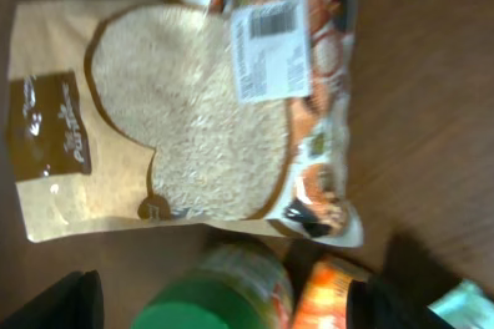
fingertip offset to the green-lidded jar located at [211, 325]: 4mm left, 66mm down and 50mm forward.
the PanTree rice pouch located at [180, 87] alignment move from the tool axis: 23mm left and 7mm up.
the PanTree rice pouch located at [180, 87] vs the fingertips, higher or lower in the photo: Higher.
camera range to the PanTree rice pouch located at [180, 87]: 229mm.
